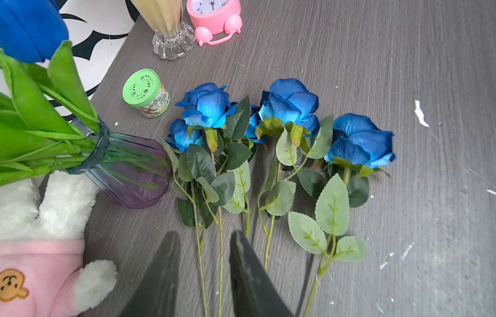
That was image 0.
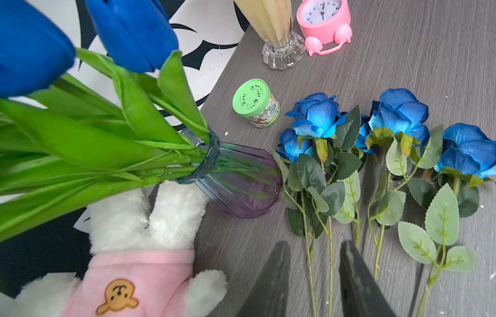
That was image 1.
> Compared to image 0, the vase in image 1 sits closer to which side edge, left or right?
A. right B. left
A
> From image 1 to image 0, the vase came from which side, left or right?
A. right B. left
A
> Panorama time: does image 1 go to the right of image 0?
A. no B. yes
A
